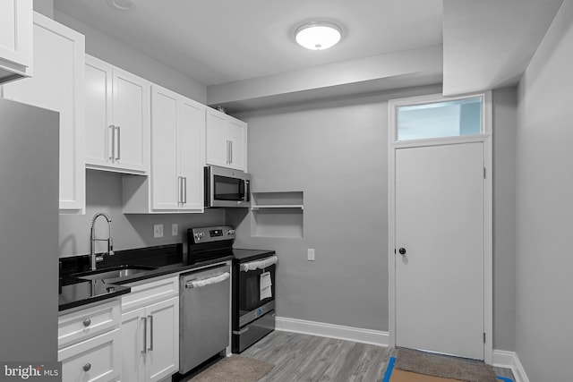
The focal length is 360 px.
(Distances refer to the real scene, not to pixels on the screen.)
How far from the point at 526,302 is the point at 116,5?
12.0 ft

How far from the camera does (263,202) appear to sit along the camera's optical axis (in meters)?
4.43

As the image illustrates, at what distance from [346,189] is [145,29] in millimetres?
2381

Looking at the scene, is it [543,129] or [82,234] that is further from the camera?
[82,234]

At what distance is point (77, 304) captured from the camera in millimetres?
1844

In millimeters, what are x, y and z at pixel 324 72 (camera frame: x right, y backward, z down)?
(382, -3635, -1187)

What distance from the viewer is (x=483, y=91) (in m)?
3.28

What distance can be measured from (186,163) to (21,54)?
1790 mm

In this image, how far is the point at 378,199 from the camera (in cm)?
372

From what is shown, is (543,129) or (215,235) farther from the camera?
(215,235)

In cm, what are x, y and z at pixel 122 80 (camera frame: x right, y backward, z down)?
(-123, -270, -82)

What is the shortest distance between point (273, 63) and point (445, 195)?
2092mm

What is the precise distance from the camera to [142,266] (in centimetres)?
292

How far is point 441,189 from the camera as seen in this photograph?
3416 mm

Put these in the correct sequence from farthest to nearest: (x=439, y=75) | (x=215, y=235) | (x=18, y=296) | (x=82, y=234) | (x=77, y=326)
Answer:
(x=215, y=235) → (x=439, y=75) → (x=82, y=234) → (x=77, y=326) → (x=18, y=296)

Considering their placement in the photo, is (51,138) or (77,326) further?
(77,326)

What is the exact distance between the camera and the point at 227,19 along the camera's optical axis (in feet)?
9.00

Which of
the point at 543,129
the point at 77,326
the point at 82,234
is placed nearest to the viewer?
the point at 77,326

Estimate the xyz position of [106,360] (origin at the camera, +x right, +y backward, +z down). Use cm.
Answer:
(-103, -206, 97)

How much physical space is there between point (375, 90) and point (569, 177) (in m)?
2.23

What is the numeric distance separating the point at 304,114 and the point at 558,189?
2.63m

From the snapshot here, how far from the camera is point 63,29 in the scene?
2.07 m

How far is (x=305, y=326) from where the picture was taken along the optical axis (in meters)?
3.98
